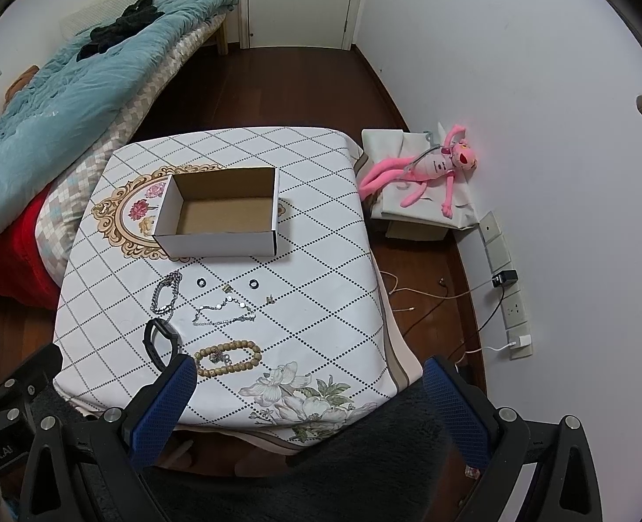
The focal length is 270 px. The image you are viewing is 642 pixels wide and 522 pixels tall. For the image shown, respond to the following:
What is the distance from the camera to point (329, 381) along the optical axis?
1.111ft

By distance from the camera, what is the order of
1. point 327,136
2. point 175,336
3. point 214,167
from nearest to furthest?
point 175,336 → point 214,167 → point 327,136

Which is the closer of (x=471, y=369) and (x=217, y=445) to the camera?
(x=217, y=445)

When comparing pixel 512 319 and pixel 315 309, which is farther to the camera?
pixel 512 319

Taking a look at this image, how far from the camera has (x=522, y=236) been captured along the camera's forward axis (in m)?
0.59

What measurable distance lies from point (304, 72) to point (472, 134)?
1.34 m

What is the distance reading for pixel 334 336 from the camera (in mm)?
366

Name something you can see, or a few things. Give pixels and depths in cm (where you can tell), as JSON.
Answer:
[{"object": "black band", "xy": [161, 337]}, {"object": "pink plush toy", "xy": [425, 166], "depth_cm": 83.0}, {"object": "empty white cardboard box", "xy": [220, 217], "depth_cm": 42.7}, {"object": "silver chain bracelet", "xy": [164, 292]}, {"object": "thin silver chain", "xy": [225, 312]}, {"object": "wooden bead bracelet", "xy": [228, 357]}]

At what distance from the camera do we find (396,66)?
1.19m

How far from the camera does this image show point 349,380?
13.40 inches

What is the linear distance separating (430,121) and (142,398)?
124.4 centimetres

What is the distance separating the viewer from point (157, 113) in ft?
3.99

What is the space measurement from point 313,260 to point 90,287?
39.9 cm

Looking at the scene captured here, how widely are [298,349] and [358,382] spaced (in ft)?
0.31

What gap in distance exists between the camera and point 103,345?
0.31 m

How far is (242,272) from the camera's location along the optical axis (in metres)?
0.39

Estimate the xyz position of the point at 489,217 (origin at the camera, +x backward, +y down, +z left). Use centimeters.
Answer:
(-72.0, -14.4, -52.6)

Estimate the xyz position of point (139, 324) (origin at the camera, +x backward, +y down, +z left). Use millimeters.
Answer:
(-334, 93, 275)
